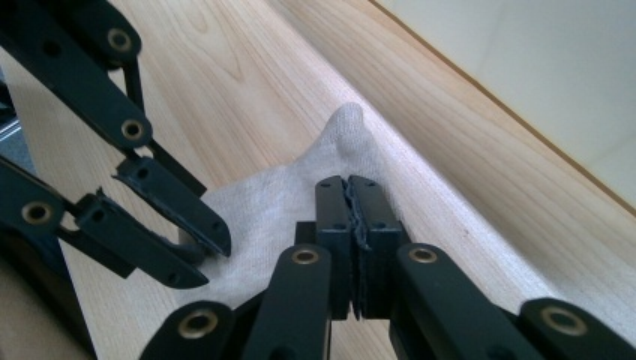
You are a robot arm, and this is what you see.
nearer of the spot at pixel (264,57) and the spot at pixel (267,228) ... The spot at pixel (267,228)
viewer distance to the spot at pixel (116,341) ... 14 centimetres
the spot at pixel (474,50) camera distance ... 14 centimetres
